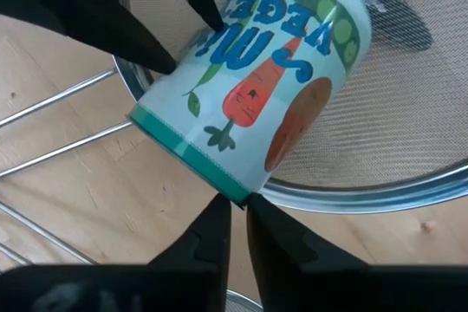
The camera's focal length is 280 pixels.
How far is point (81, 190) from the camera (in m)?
0.173
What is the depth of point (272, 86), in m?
0.091
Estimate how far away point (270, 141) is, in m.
0.095
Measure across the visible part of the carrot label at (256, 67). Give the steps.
True span ≈ 4.9 cm
Opposite edges: (212, 31), (315, 116)
Span in pixels = √((315 - 212)² + (116 - 31)²) = 134 px
